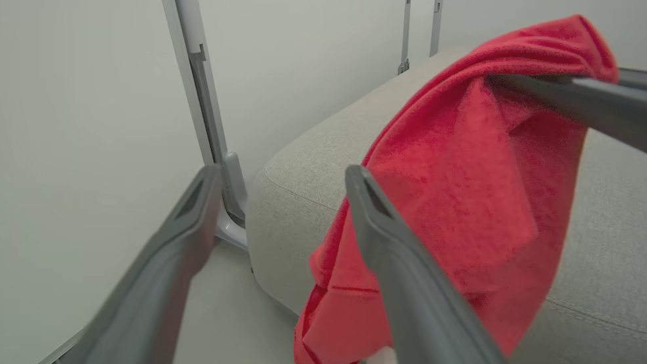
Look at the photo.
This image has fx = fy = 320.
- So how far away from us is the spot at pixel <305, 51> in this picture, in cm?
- I'd say 93.0 cm.
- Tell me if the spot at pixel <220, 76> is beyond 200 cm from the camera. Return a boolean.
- False
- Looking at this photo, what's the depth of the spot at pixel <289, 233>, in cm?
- Roughly 47.8 cm from the viewpoint.
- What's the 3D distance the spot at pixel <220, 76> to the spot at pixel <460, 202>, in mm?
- They're about 678 mm apart.
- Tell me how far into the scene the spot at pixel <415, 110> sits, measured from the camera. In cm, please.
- Somewhere near 15.2 cm.
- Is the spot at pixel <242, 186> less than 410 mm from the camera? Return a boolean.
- False
